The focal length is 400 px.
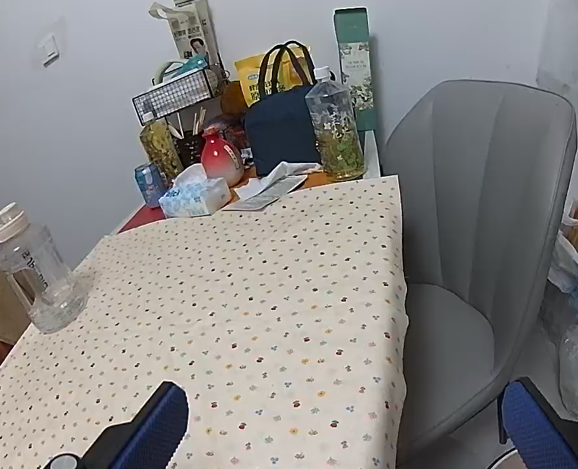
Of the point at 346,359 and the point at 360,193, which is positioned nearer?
the point at 346,359

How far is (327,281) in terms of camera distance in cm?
51.8

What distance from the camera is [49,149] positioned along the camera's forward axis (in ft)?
4.62

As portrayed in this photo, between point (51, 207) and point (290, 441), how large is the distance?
1.65 metres

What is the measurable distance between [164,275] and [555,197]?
2.092 ft

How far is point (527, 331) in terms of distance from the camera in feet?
1.87

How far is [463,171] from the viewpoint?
75.3cm

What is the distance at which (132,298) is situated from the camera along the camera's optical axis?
63.0 centimetres

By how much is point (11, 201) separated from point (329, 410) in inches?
74.52

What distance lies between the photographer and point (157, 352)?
48.7cm

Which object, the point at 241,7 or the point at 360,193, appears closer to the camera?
the point at 360,193

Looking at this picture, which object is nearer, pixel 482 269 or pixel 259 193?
pixel 482 269

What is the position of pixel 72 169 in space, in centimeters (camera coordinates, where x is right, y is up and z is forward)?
(-87.9, 27.5, 143.2)

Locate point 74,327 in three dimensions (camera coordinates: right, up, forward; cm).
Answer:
(-37.8, -15.0, 61.0)

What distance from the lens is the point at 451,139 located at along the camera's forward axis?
2.519 ft

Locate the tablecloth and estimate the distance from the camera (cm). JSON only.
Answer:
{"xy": [266, 317], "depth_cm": 48.8}

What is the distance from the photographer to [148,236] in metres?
0.85

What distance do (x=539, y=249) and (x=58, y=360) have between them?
29.94 inches
